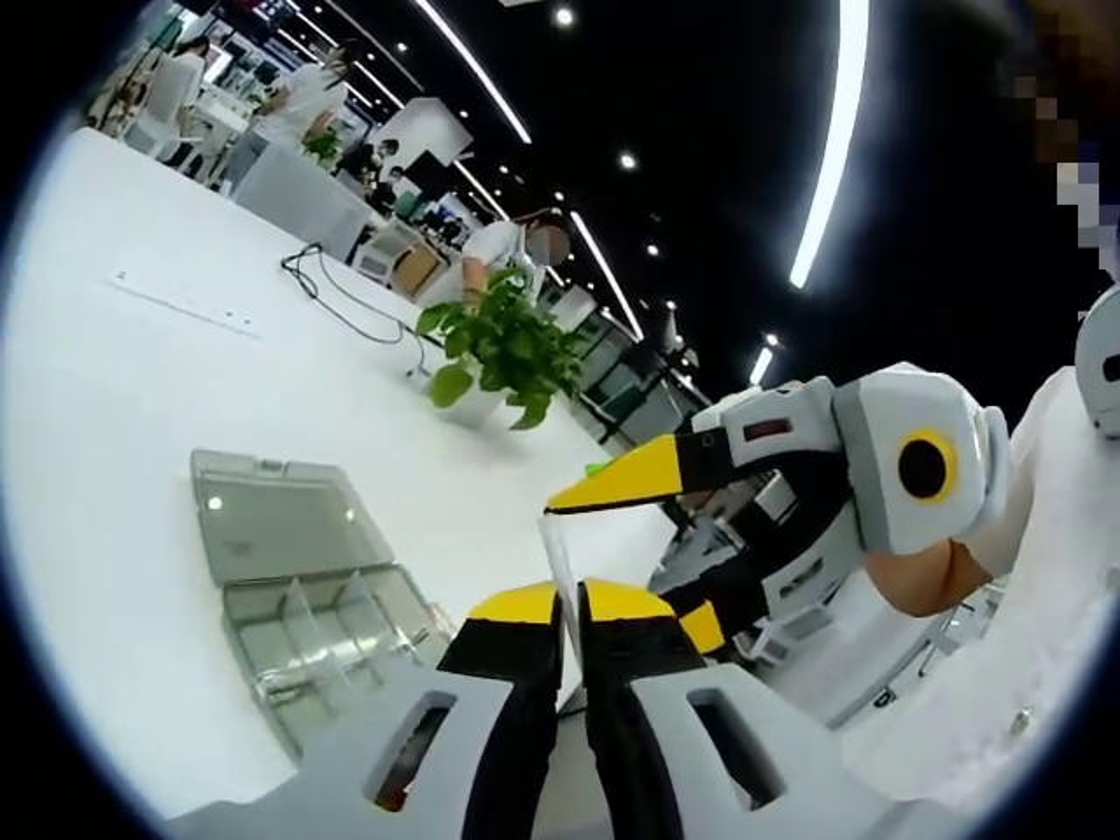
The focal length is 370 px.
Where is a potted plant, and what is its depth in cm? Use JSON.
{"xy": [508, 349], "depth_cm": 65.2}
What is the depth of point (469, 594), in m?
0.361
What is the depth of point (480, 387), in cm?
67.6
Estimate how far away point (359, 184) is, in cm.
262.1
